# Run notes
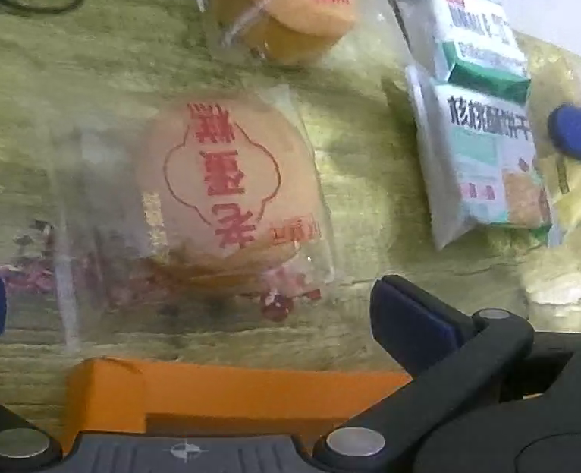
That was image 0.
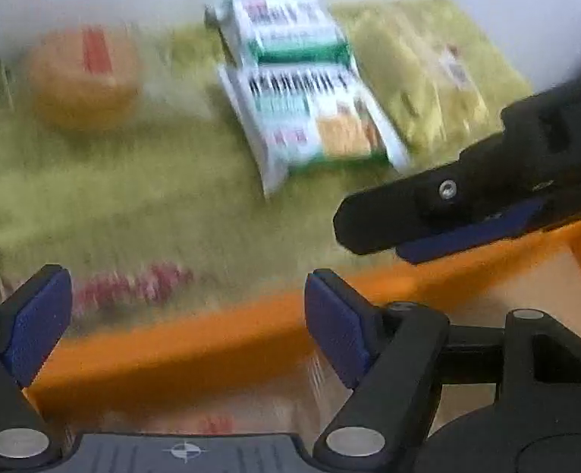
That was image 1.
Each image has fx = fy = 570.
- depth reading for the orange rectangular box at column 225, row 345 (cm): 23
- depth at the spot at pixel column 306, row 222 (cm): 34
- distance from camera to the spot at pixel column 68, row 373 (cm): 21
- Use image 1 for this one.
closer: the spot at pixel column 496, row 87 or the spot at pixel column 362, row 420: spot at pixel column 362, row 420
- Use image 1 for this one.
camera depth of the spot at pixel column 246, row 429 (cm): 22
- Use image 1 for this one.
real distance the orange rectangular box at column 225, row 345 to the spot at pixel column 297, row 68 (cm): 20
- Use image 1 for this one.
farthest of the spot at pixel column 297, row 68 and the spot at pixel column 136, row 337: spot at pixel column 297, row 68
